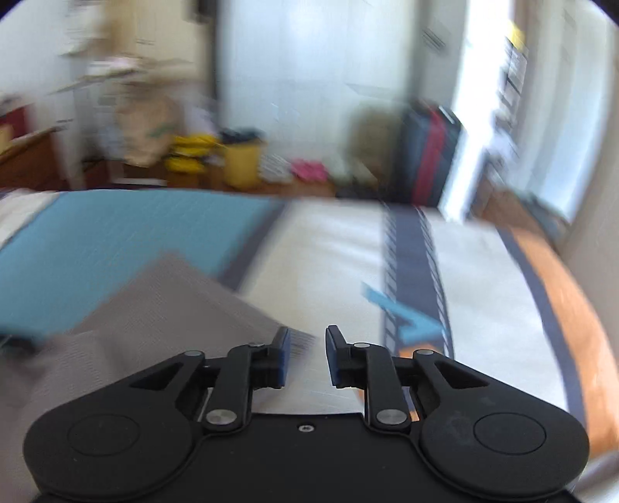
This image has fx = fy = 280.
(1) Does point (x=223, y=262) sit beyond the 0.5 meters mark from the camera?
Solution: no
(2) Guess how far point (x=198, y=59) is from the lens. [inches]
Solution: ~50.3 inches
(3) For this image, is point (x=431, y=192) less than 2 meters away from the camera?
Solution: yes
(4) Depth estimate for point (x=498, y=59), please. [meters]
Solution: ~0.728 meters
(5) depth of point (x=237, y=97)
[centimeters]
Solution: ~136.5 centimeters
